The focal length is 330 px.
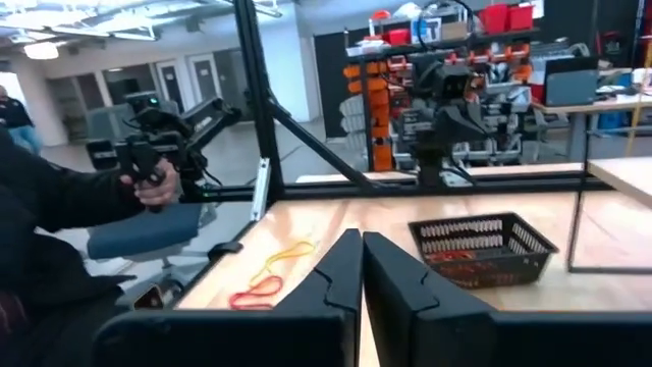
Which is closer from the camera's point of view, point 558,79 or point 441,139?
point 441,139

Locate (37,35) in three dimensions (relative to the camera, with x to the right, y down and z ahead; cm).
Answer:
(-330.6, -170.3, 374.0)

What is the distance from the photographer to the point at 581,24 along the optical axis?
303.8 centimetres

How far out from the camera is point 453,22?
2006 mm

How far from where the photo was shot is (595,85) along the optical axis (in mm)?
1815

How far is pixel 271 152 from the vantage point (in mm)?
781

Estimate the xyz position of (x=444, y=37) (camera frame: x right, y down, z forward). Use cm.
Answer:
(71.8, -90.7, 202.2)

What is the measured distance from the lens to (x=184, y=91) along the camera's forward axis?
4.045m

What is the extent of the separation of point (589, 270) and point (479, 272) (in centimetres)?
15.2

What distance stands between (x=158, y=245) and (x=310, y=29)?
119.65 inches

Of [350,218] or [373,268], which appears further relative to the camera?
[350,218]

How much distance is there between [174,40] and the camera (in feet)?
12.826

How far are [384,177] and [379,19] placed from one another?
298.6 centimetres

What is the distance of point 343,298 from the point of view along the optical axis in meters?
0.061

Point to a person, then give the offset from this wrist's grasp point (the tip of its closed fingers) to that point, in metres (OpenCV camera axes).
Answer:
(61, 205), offset (-0.467, 0.016, 0.453)

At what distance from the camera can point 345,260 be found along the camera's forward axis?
0.079 meters

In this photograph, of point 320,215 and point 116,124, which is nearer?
point 320,215

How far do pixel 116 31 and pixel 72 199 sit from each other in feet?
14.105
